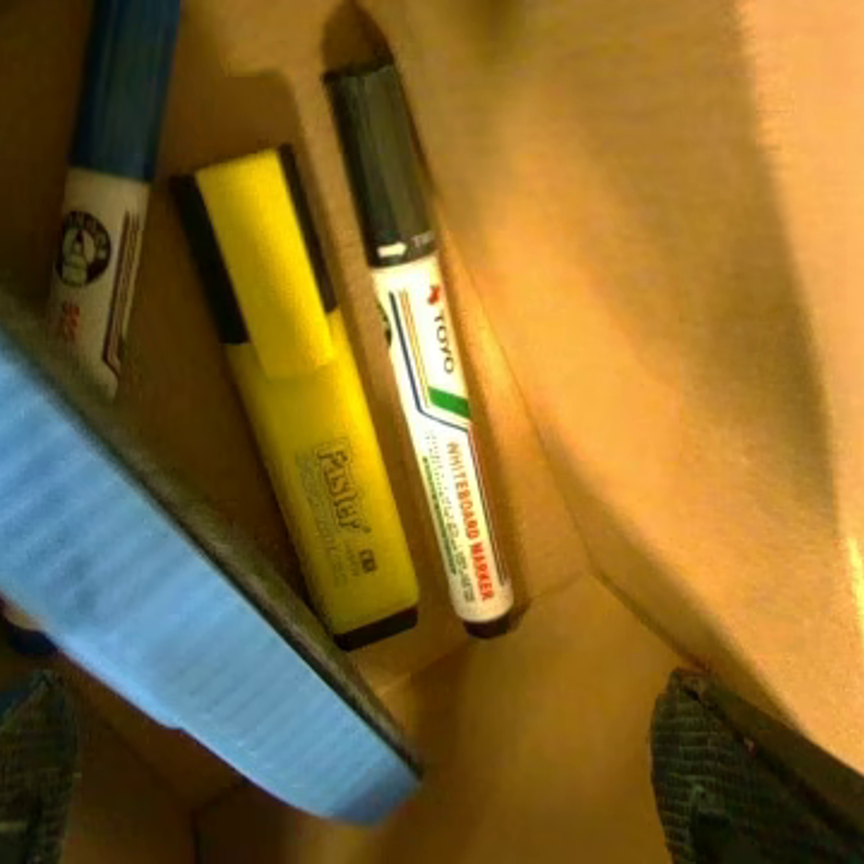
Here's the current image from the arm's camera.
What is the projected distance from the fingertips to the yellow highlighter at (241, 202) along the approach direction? approximately 80 mm
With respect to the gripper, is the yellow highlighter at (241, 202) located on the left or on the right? left
